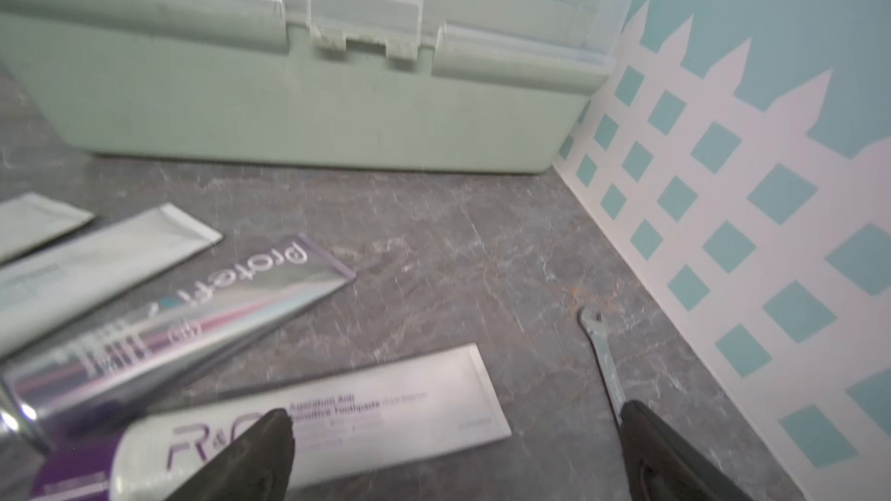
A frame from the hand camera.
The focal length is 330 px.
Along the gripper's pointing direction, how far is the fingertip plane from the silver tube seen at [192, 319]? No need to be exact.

2 in.

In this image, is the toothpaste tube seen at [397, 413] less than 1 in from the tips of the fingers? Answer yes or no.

No.

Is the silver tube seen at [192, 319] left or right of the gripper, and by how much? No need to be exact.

Left by 5 in.

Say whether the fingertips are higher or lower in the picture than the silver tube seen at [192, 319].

Lower.

